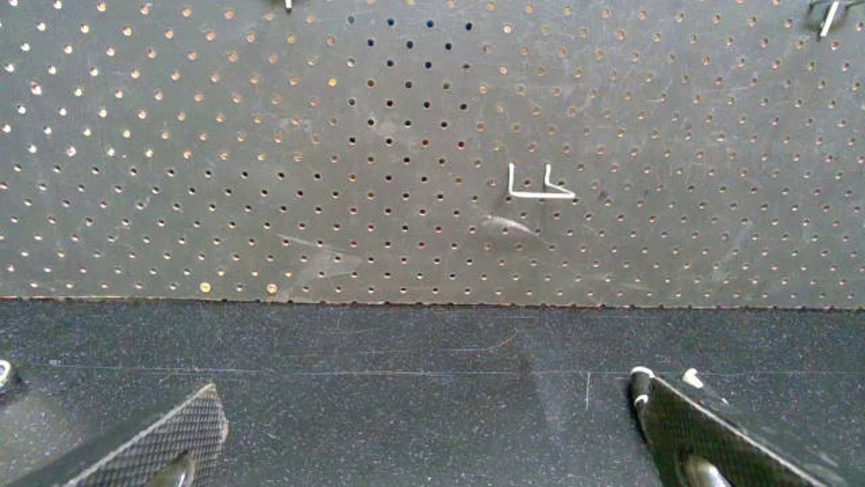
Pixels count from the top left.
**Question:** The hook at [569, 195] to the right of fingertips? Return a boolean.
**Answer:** True

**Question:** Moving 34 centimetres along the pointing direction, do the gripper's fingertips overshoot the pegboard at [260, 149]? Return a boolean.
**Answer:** True

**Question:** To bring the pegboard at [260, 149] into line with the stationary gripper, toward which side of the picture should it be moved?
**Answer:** right

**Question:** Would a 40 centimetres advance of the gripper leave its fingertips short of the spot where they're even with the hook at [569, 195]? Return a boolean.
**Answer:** False

